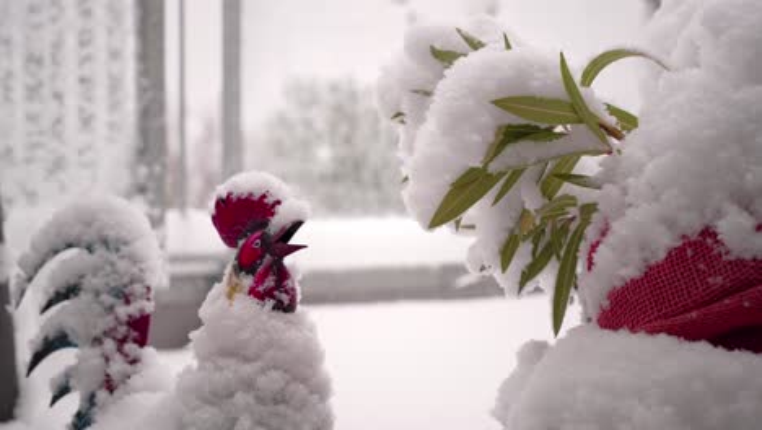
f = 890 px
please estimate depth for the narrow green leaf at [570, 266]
Approx. 696 mm

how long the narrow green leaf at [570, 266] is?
Approx. 105 mm

